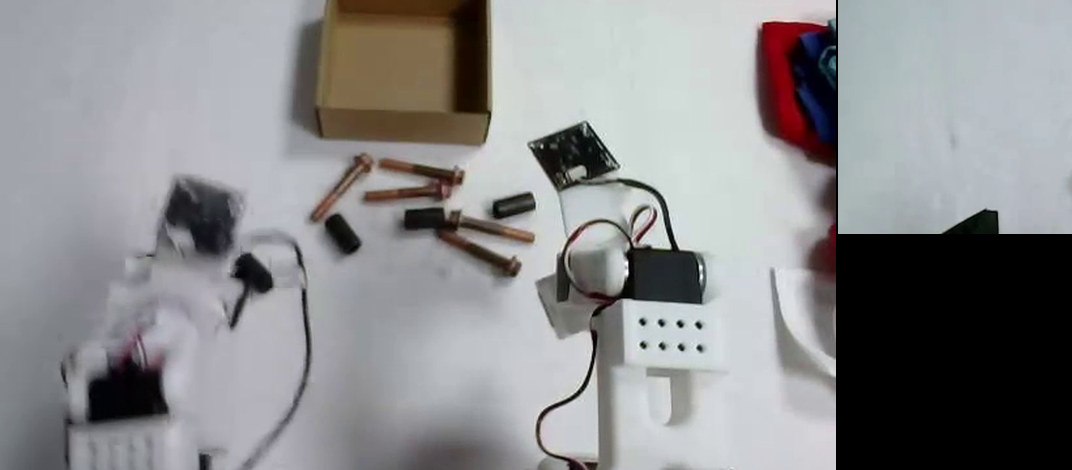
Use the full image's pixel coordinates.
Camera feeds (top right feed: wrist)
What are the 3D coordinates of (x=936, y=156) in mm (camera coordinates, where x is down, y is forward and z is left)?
(22, 248, 10)

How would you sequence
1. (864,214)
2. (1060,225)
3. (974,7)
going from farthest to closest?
1. (974,7)
2. (864,214)
3. (1060,225)

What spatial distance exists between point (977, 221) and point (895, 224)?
13.1cm

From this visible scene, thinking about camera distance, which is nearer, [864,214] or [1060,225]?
[1060,225]

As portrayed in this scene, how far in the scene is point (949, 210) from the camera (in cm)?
22.8

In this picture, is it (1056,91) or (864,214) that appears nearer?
(1056,91)

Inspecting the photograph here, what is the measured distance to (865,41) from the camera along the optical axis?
1.053 ft

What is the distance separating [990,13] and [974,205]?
120mm

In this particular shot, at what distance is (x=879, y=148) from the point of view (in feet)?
0.889

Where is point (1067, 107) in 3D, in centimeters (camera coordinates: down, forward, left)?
(-0.5, 21.9, -5.7)

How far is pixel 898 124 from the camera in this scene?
10.72 inches

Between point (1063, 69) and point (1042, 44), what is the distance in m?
0.022

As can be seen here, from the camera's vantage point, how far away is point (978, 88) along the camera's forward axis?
25.3 cm

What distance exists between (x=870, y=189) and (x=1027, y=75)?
11.2 centimetres

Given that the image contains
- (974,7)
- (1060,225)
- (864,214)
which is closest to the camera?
(1060,225)

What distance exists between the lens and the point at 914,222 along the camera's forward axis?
0.236 m

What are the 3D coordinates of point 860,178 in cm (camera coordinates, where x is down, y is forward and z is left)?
(3.7, 26.9, 5.6)

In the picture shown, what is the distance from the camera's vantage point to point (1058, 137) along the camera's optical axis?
0.704 ft

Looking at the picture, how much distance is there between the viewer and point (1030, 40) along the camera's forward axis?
0.249 m

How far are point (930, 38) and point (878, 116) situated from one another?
6.0 cm

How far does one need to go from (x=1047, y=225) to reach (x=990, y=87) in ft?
0.289

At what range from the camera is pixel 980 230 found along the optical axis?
0.389ft
